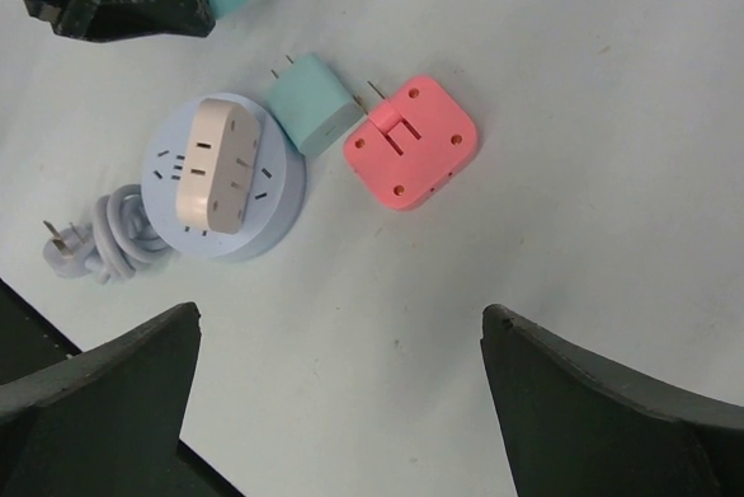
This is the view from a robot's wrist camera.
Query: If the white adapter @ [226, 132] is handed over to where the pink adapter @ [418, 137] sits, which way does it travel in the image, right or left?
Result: Right
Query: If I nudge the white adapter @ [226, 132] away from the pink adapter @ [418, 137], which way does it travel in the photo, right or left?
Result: Left
